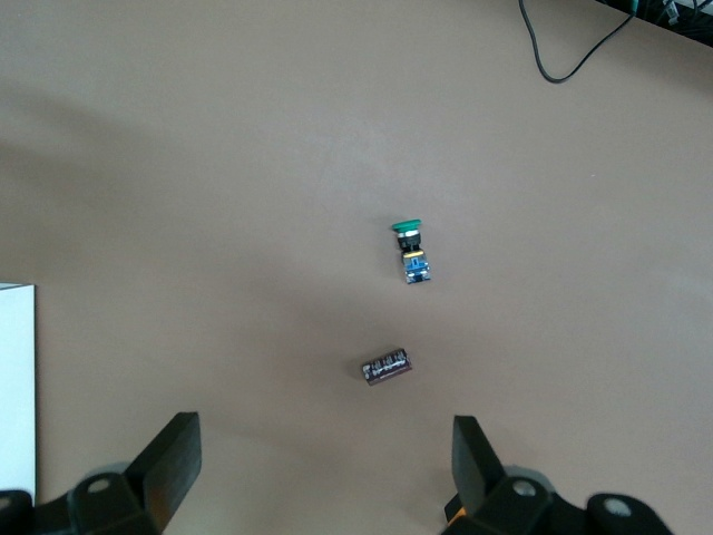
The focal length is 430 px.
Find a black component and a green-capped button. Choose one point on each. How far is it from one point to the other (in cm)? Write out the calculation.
Black component: at (386, 367), depth ≈ 56.4 cm
Green-capped button: at (407, 234), depth ≈ 54.1 cm
Offset across the image ≈ 17.3 cm
Depth offset = 56.4 - 54.1 = 2.3 cm
Distance = √(offset across the image² + depth offset²) = √(17.3² + 2.3²) = 17.5 cm
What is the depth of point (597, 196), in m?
0.560
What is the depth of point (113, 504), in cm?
10.1
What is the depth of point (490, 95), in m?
0.549
